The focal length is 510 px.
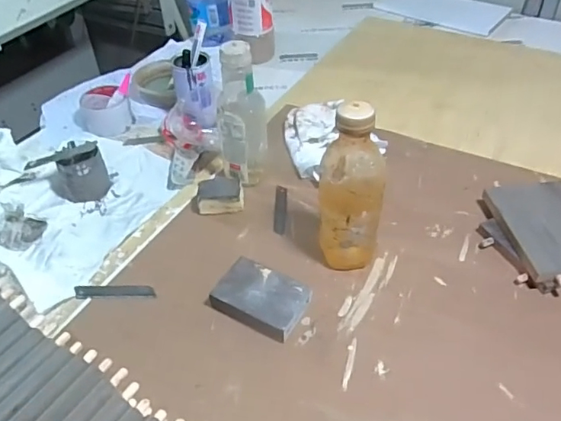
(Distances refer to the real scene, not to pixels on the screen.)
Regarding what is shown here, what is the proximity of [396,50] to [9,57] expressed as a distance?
136.3 centimetres

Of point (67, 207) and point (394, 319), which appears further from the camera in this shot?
point (67, 207)

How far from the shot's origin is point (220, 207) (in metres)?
0.712

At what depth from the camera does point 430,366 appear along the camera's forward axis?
1.774 feet

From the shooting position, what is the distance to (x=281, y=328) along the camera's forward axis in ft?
1.818

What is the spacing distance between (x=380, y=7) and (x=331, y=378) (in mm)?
1022

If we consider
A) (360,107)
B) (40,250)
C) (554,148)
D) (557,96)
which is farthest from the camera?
(557,96)

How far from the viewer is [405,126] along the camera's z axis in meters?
0.897

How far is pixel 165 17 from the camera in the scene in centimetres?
176.2

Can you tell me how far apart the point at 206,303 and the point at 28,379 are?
21.7cm

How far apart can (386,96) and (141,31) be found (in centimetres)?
107.3

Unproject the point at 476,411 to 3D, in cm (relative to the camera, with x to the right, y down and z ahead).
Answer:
(19.1, 19.7, 50.2)

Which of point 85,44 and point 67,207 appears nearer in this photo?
point 67,207

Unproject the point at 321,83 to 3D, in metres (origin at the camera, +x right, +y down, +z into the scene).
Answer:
(0.082, -0.256, 1.034)

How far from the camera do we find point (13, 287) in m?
0.548

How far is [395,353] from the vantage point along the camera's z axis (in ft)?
1.812

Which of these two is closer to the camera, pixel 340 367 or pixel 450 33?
pixel 340 367

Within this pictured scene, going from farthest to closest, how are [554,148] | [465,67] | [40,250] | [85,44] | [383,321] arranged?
[85,44], [465,67], [554,148], [40,250], [383,321]

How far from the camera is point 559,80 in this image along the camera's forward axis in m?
1.010

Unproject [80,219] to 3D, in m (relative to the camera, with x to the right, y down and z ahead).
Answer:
(-0.292, 0.013, 0.748)

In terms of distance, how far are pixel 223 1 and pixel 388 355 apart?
0.838 m

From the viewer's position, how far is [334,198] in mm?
565

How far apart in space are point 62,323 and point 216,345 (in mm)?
185
